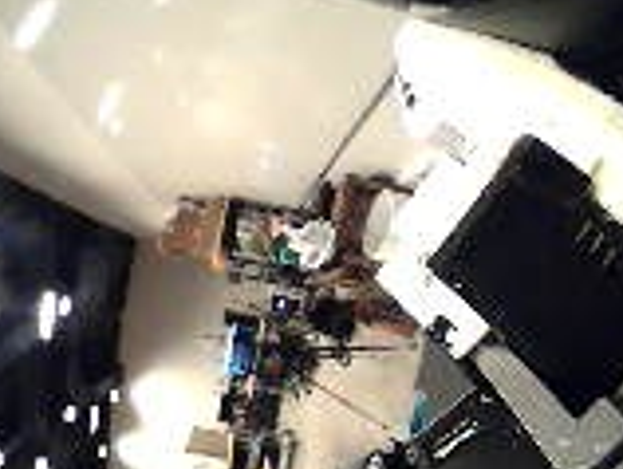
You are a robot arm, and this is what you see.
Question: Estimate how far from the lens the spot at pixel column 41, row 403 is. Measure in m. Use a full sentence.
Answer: Seen from the camera, the spot at pixel column 41, row 403 lies at a depth of 2.65 m.

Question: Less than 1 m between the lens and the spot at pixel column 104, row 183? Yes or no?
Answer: No

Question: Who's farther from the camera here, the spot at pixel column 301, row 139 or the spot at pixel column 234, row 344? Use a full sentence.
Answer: In this photo, of the spot at pixel column 301, row 139 and the spot at pixel column 234, row 344, the more distant one is the spot at pixel column 234, row 344.

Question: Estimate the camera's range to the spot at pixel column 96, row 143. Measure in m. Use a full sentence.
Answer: Measured from the camera, the spot at pixel column 96, row 143 is 1.57 m away.

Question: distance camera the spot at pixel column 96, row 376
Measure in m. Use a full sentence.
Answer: In camera coordinates, the spot at pixel column 96, row 376 has a depth of 4.11 m.

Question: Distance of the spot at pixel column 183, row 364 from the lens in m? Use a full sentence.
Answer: The range from the camera to the spot at pixel column 183, row 364 is 4.95 m.

